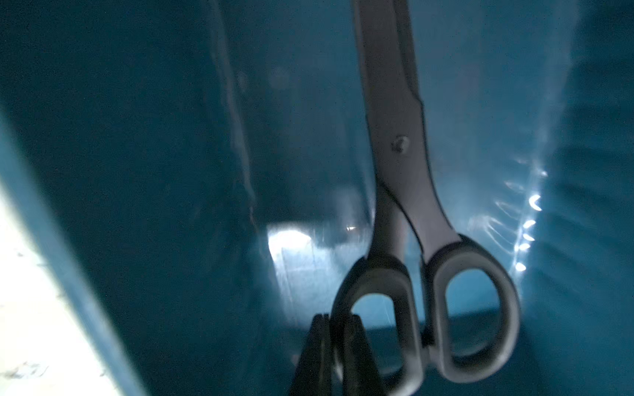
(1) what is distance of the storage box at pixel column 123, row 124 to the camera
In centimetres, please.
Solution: I'd estimate 5.3 cm.
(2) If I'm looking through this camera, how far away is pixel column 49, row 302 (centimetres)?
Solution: Somewhere near 12.8 cm.
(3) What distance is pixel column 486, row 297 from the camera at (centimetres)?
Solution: Looks like 13.6 cm.
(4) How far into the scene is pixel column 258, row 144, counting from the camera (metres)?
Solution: Depth: 0.102 m.
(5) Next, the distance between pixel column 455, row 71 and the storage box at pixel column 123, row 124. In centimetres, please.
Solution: roughly 10.8 cm
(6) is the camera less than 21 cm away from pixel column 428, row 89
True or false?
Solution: True
